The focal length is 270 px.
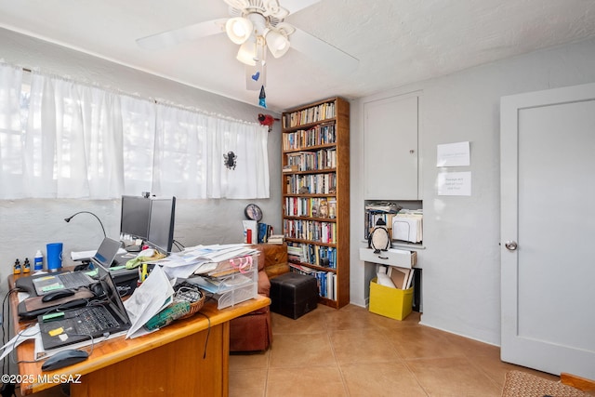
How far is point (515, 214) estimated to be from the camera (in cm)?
214

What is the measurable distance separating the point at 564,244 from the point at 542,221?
0.20 m

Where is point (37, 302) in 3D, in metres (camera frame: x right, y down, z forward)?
(-1.25, 0.50, 1.31)

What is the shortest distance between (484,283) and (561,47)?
197 centimetres

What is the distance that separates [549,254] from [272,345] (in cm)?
230

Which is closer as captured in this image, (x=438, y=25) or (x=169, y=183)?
(x=438, y=25)

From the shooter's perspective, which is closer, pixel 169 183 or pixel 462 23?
pixel 462 23

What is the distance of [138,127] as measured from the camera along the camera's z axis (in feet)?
8.08

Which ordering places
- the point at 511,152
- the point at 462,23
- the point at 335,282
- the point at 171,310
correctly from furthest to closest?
the point at 335,282 → the point at 511,152 → the point at 462,23 → the point at 171,310

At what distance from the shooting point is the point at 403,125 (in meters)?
2.90

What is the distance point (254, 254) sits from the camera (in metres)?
1.44

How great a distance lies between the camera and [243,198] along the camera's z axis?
10.9 ft

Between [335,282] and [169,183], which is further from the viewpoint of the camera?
[335,282]

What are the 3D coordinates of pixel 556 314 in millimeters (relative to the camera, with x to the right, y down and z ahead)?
(1898, 852, 2004)

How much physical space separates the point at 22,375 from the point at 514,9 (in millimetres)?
2882

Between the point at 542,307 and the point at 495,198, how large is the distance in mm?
888

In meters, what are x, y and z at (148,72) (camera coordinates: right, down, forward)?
(-1.39, -1.18, 2.55)

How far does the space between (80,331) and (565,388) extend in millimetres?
1929

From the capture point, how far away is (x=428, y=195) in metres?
2.74

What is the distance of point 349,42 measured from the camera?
203cm

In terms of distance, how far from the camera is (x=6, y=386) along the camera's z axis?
5.74 feet

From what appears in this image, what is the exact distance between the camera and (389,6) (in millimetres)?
1642

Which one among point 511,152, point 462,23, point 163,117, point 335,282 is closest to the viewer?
point 462,23
